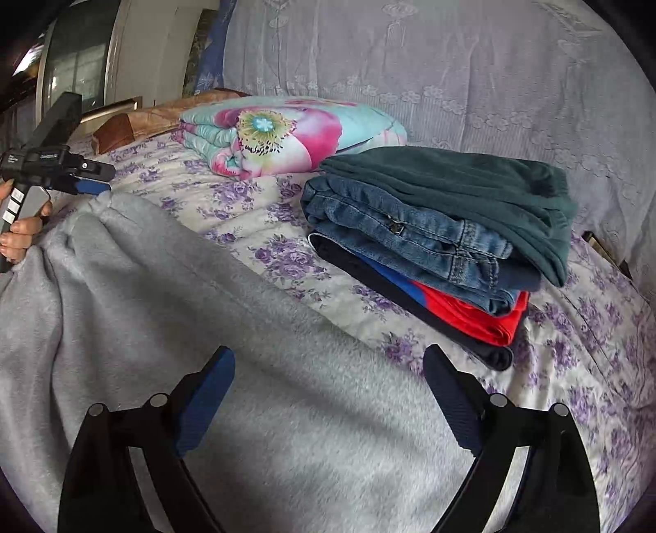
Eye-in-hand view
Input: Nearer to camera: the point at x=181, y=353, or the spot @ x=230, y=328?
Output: the point at x=181, y=353
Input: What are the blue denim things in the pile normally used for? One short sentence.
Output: They are normally worn as clothing.
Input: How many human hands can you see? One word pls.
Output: One
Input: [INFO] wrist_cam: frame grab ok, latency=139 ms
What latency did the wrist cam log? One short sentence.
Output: The logged latency was 139 ms.
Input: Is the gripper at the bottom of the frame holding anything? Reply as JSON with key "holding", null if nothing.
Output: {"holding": null}
